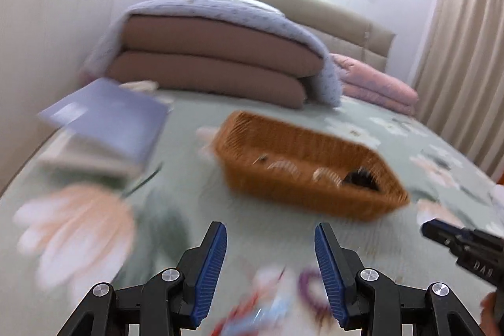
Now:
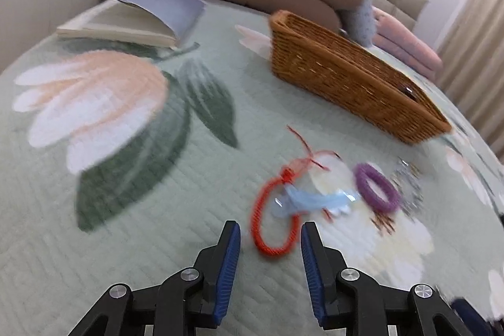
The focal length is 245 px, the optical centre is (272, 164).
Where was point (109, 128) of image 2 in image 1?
[96, 272]
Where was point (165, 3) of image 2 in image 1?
[127, 124]
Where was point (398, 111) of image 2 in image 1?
[348, 202]
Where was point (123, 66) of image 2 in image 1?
[98, 205]
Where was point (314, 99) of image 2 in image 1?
[267, 206]
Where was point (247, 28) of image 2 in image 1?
[208, 129]
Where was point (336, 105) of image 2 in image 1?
[289, 206]
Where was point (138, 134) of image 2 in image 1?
[118, 277]
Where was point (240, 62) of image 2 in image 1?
[197, 181]
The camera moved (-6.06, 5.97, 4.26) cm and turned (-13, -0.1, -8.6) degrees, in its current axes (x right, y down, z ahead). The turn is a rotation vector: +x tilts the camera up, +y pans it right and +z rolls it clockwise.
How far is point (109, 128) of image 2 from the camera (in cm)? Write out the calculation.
Same point in image 1: (96, 272)
Lens distortion: too large to triangulate
Depth ≈ 14.2 cm
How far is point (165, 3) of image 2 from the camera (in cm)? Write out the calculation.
Same point in image 1: (127, 124)
Lens distortion: too large to triangulate
Depth ≈ 27.0 cm
